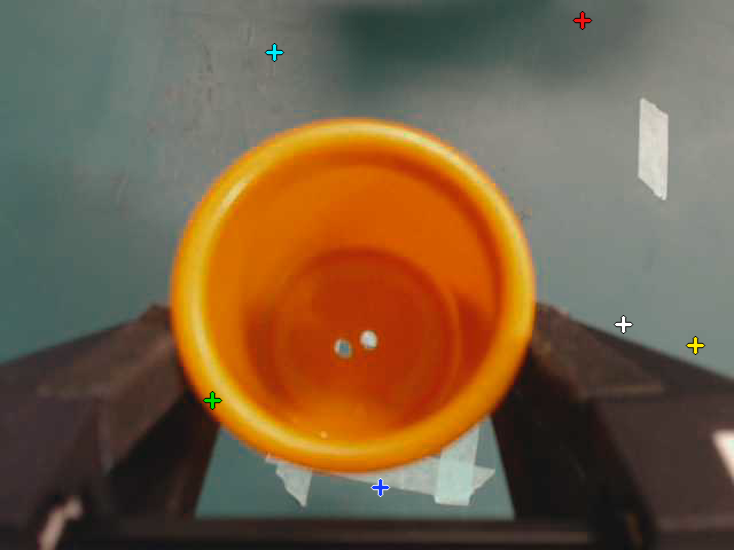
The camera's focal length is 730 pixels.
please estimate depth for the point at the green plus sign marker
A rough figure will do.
About 11 cm
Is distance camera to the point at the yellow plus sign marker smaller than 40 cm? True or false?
True
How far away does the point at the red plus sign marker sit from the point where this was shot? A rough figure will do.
About 30 cm
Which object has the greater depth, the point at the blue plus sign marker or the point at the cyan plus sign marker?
The point at the cyan plus sign marker
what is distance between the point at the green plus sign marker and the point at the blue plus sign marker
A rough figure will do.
About 15 cm
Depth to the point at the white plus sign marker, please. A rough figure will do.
About 26 cm
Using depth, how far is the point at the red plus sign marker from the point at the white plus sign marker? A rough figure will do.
About 13 cm
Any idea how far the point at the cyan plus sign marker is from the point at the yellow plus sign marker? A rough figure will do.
About 19 cm
